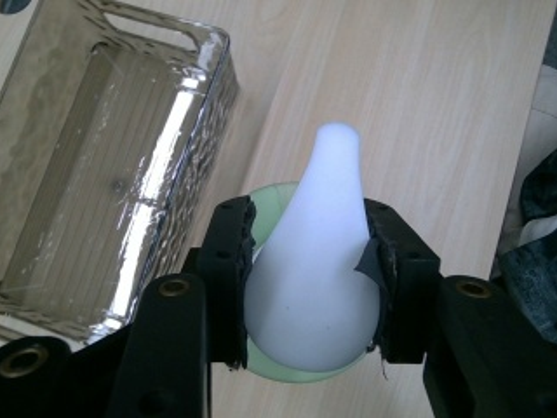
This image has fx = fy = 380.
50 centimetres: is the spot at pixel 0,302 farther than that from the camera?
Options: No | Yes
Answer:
No
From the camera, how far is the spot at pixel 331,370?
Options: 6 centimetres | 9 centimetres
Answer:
9 centimetres
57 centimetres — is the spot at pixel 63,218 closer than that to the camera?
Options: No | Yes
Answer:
Yes
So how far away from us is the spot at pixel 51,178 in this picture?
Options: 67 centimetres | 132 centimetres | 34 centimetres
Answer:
34 centimetres
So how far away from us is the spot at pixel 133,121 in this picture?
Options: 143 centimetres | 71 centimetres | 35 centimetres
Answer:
35 centimetres
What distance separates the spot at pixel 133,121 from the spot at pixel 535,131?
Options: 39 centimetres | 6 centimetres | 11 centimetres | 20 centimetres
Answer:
39 centimetres
